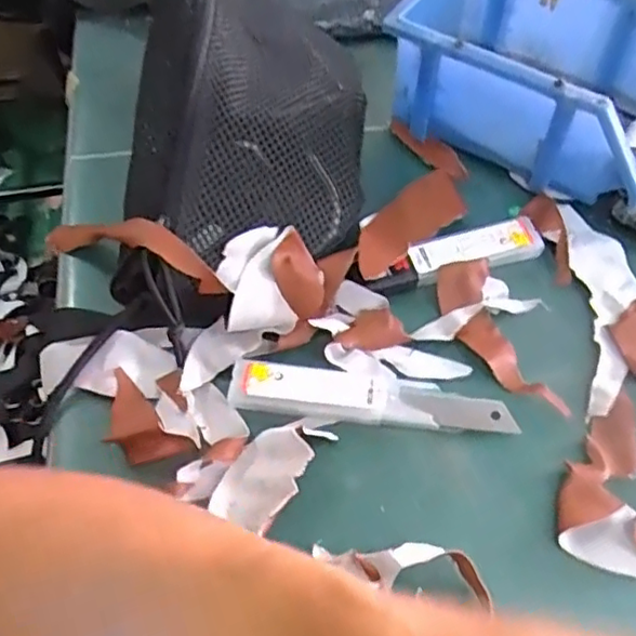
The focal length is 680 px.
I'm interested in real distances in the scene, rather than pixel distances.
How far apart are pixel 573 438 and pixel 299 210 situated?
0.627 ft

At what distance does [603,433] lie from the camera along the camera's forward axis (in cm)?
33.9

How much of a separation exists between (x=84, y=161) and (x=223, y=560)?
0.354 meters

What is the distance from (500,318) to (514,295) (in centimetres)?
1.9

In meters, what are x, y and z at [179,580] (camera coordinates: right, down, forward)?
(-0.041, 0.078, 0.197)

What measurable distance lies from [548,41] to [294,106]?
0.209 metres

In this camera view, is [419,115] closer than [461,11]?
Yes

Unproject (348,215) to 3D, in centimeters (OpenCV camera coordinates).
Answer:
(1.8, -6.0, 40.4)

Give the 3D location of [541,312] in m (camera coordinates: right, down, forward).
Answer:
(0.128, -0.003, 0.387)

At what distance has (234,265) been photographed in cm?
36.5

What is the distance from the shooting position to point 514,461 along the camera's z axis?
33.6 cm

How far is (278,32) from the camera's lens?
1.460 feet

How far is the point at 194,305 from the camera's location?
1.201ft

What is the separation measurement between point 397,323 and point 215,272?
102mm

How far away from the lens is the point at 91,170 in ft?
1.580

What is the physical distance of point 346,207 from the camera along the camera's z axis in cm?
40.5

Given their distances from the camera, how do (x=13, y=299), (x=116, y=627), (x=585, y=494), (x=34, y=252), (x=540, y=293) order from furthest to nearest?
(x=34, y=252) > (x=13, y=299) > (x=540, y=293) > (x=585, y=494) > (x=116, y=627)

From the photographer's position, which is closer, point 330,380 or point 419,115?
point 330,380

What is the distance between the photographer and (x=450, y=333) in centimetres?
37.4

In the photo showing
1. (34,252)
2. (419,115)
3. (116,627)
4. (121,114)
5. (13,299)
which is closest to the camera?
(116,627)

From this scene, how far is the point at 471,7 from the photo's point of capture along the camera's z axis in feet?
1.656

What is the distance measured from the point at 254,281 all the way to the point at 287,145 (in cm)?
8.5

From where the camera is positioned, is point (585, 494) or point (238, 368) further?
point (238, 368)
